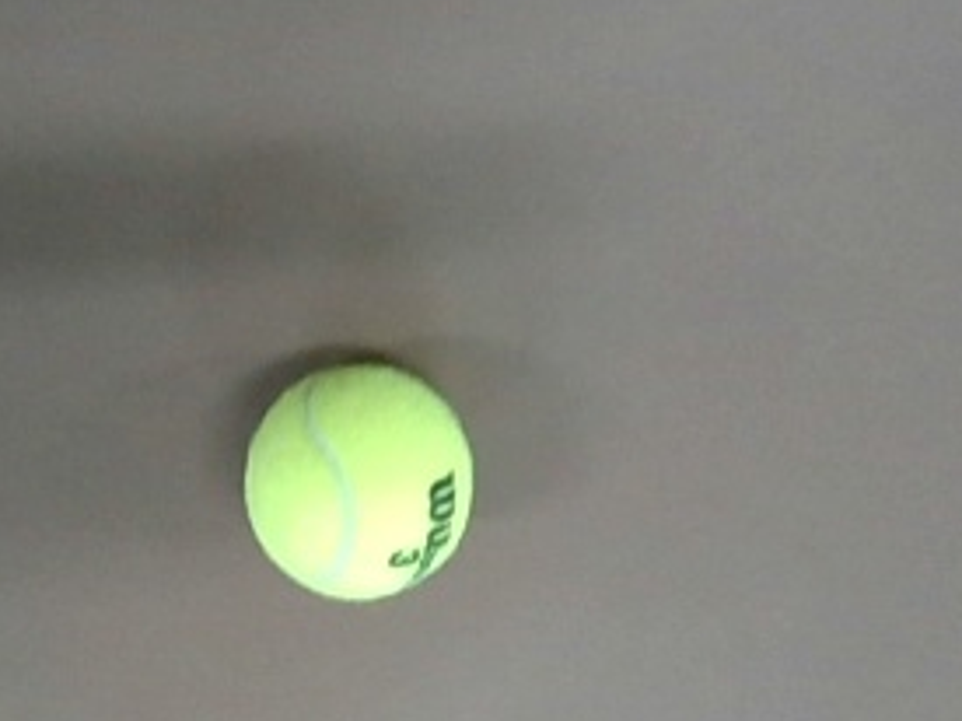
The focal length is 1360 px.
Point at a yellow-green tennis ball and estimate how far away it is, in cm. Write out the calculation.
Location: (362, 460)
Edges: (358, 365), (358, 600)
Span in the image = 600 - 365 = 235 px
Real span ≈ 6.3 cm
Depth = focal length · real span / span in the image = 1360 · 6.3 / 235 = 36.5 cm
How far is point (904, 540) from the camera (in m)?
0.440
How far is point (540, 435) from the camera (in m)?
0.418
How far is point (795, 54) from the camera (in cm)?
36.4
